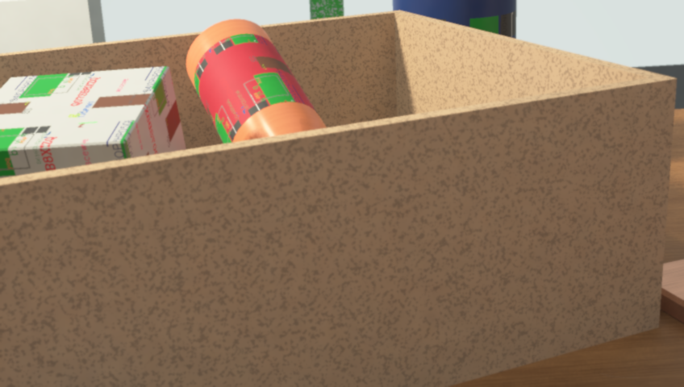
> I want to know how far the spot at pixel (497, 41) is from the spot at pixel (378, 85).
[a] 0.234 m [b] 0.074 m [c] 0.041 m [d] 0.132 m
[d]
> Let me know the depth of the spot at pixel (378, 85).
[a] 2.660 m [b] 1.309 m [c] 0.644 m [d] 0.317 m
[c]
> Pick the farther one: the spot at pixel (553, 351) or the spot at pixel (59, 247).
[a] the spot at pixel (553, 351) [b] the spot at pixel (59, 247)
[a]
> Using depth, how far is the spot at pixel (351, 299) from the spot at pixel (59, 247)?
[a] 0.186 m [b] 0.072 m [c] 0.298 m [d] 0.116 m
[d]
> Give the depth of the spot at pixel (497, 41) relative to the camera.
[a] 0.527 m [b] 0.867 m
[a]
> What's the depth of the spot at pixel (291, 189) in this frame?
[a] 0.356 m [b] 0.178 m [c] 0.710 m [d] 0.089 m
[a]
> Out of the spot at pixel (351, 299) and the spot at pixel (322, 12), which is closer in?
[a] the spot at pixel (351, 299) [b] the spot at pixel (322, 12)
[a]
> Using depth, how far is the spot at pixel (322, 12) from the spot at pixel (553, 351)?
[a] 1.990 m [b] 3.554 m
[a]
